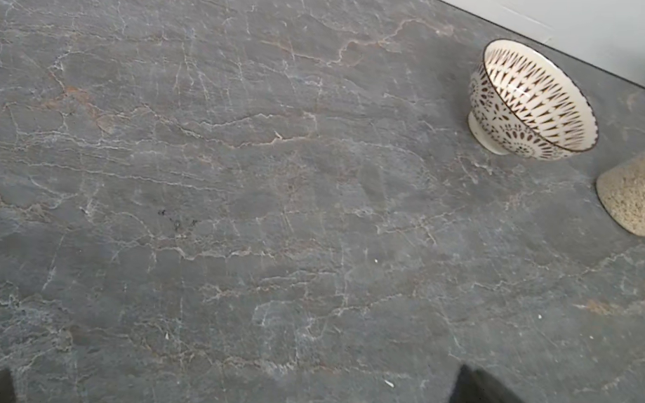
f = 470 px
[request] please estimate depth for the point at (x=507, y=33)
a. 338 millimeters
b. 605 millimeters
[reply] b.
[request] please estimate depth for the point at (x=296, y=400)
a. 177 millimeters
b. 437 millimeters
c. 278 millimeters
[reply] c.
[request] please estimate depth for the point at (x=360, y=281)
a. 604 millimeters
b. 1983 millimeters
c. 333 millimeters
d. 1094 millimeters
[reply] c.
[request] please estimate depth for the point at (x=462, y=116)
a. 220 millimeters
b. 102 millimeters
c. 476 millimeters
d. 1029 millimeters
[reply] c.
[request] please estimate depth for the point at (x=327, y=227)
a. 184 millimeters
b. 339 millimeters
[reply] b.
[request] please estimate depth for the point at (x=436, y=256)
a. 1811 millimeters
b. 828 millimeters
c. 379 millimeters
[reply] c.
